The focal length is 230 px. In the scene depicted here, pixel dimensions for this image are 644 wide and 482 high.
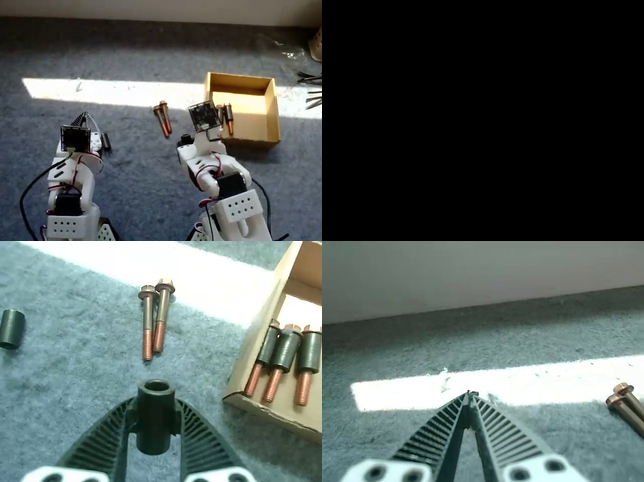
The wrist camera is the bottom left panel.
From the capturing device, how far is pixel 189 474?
77mm

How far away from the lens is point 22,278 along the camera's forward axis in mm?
240

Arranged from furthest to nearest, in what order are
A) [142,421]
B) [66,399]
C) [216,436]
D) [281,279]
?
[66,399], [281,279], [142,421], [216,436]

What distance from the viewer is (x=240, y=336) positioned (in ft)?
0.723

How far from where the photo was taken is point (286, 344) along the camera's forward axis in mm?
198

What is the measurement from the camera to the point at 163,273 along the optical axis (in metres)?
0.242

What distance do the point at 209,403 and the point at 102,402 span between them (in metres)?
0.095

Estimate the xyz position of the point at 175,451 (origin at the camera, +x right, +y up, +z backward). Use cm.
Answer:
(0.7, -7.5, -19.0)

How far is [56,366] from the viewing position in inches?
8.33

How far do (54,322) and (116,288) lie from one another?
0.230 ft

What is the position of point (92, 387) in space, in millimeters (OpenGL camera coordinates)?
(-67, -23, -206)

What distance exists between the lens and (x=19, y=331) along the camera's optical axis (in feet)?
0.706

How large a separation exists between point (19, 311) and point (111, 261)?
0.350ft

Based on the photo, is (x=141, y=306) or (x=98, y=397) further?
(x=141, y=306)

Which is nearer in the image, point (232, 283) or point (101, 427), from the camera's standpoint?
point (101, 427)

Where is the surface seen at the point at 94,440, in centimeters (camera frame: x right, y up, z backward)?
(-2.8, -3.1, -9.0)

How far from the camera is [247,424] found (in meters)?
0.196

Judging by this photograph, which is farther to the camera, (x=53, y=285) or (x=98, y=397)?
(x=53, y=285)

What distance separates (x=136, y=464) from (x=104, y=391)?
0.225ft

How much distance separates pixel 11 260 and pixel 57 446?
0.206 m

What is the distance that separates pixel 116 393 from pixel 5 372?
106 millimetres

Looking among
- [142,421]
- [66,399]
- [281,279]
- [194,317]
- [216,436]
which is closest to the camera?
[216,436]

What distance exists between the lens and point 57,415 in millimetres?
199
